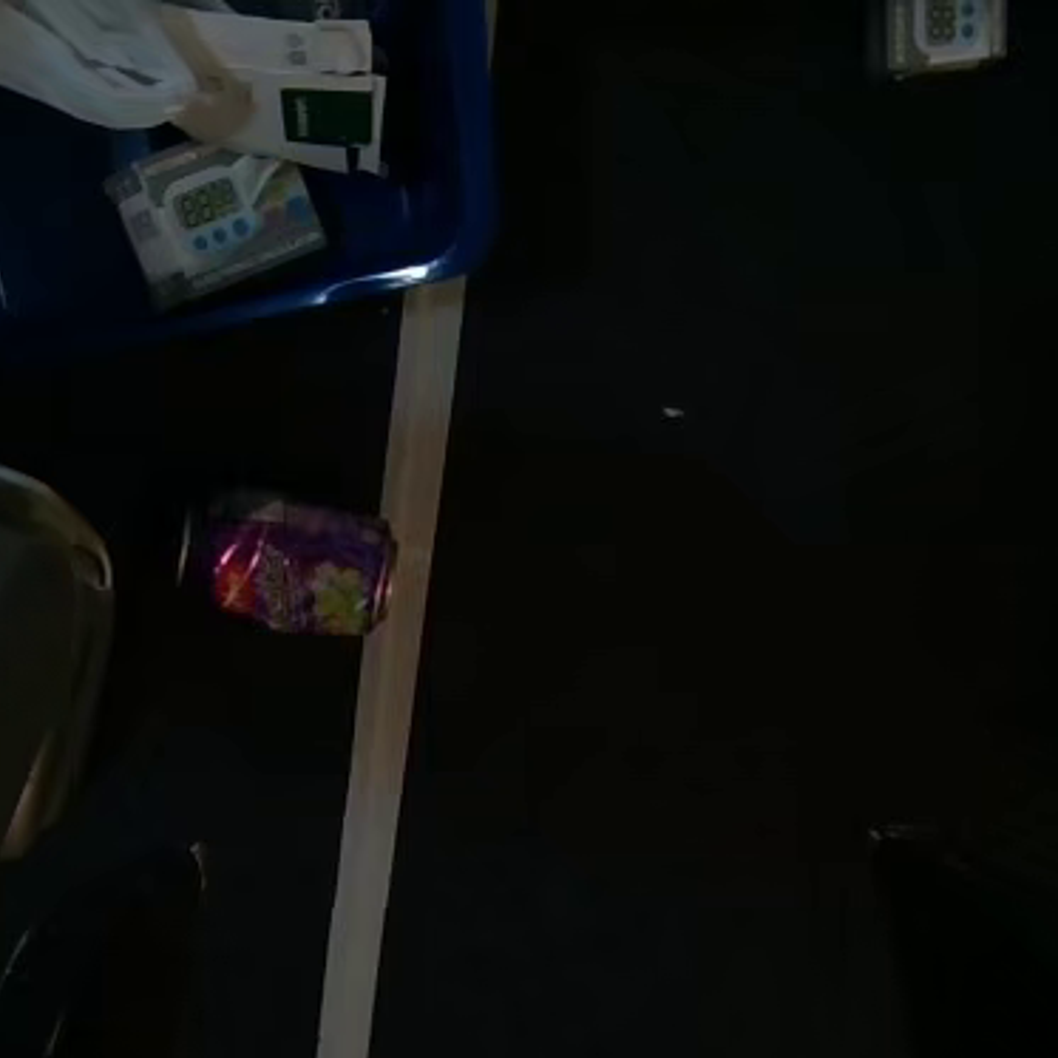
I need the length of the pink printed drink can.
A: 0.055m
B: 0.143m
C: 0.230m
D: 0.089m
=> D
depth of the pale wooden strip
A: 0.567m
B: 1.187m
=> A
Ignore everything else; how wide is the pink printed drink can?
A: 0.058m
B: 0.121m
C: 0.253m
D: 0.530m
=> A
